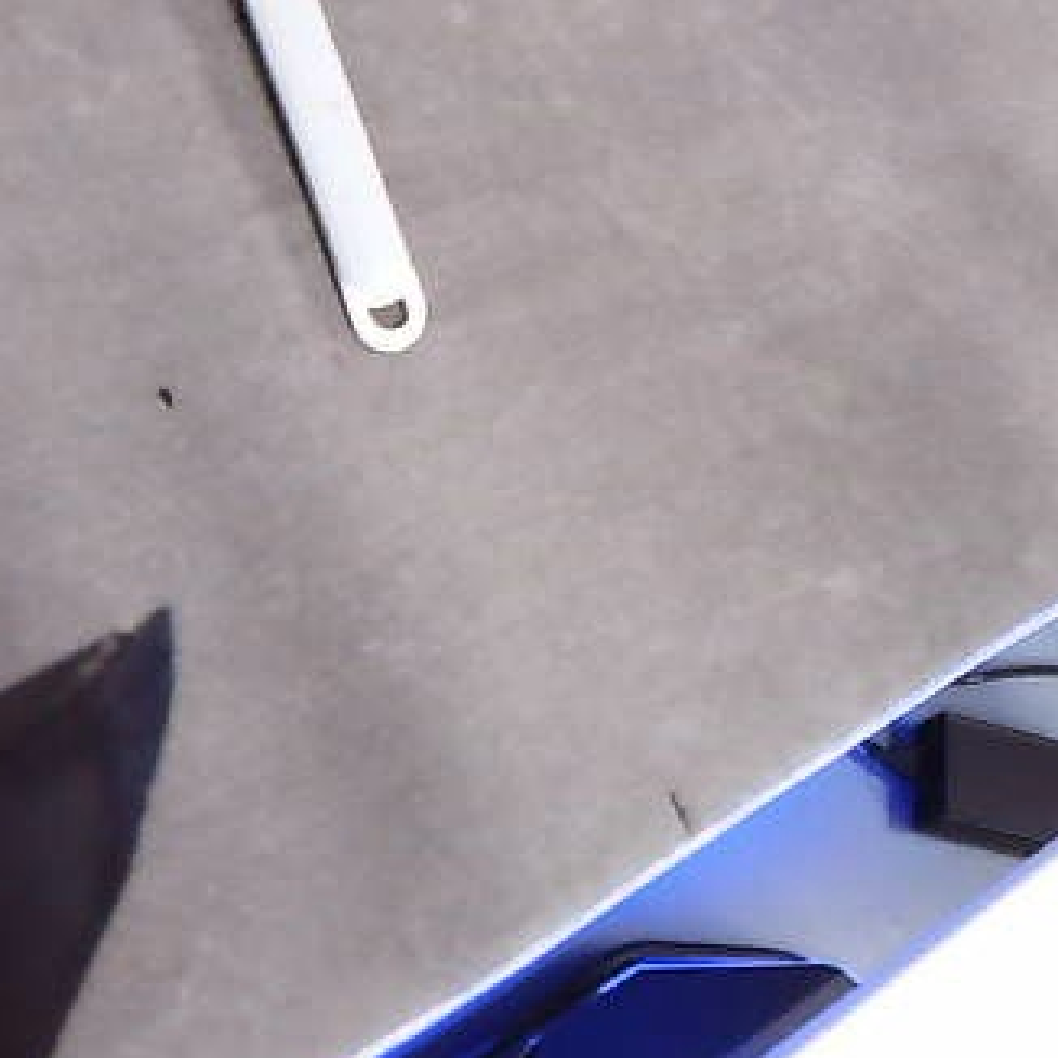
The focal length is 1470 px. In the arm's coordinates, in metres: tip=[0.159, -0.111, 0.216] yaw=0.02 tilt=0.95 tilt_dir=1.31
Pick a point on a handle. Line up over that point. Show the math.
Handle: pixel (365, 238)
Going straight down, the gripper lands at: (305, 1000)
Gap right in the picture: about -0.009 m (measured in the arm's xy plane; from this camera angle, the point appears right of the landing spot)
Gap up in the picture: about 0.179 m
Picture right, in the arm's axes = (cos(yaw), sin(yaw)) = (cos(0.02), sin(0.02)) = (1.000, 0.020)
Picture up, in the arm's axes = (-sin(yaw), cos(yaw)) = (-0.020, 1.000)
Move = gap right * picture right + gap up * picture up = -0.009 * (1.000, 0.020) + 0.179 * (-0.020, 1.000) = (-0.013, 0.179) m
Goal = tip + move = (0.159, -0.111) + (-0.013, 0.179) = (0.146, 0.068) m
Length of the move = sqrt((-0.013)^2 + 0.179^2) = 0.179 m
Already lined up (within 0.02 m)? 0.179 >= 0.02, so no
